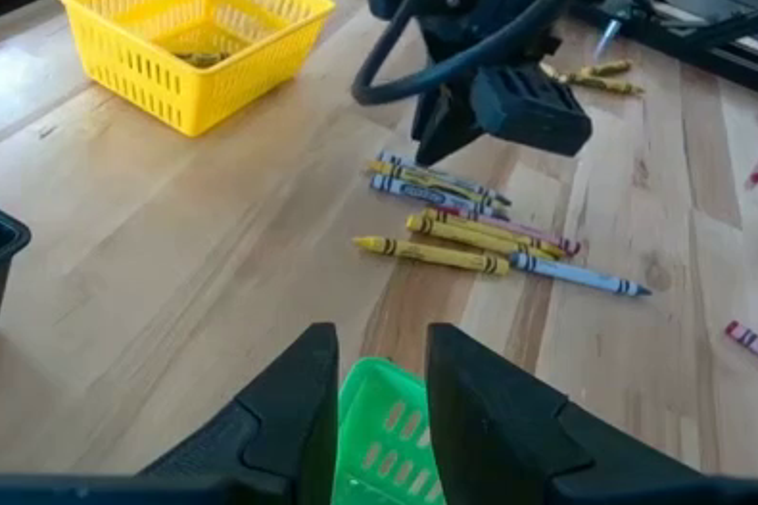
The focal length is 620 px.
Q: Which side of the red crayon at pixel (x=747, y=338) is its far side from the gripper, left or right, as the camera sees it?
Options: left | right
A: right
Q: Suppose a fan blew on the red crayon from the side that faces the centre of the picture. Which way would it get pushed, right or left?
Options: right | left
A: right
